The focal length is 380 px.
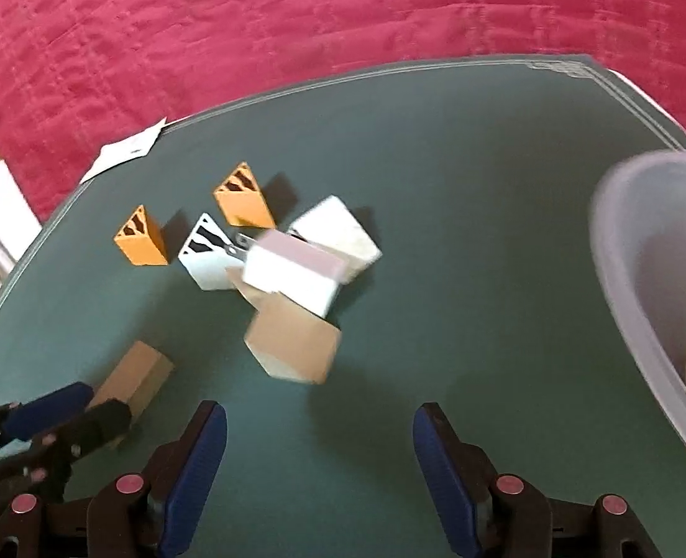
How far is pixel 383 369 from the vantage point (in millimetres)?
162

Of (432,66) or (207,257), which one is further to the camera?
(432,66)

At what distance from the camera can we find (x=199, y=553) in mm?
118

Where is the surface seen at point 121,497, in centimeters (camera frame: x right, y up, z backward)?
(-4.6, -4.5, -6.1)

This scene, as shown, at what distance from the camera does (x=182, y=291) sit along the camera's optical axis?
0.23 meters

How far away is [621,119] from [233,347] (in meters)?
0.38

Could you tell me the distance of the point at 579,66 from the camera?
364 mm

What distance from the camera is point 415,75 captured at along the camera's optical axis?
0.41 m

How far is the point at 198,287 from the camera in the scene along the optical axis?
23.0 centimetres

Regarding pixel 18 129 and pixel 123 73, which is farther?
pixel 18 129

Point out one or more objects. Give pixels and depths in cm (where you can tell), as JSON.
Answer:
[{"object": "pale wooden cube", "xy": [294, 344], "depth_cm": 16.5}, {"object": "clear plastic bowl", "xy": [627, 285]}]

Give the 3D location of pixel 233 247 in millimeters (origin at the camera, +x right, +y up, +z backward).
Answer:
(-58, 17, -198)

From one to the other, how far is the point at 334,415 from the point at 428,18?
49.8 centimetres

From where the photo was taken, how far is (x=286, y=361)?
160 mm

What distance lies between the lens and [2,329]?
0.903 ft

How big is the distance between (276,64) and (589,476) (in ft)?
1.86

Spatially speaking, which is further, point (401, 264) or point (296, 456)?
point (401, 264)

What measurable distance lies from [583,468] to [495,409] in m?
0.04
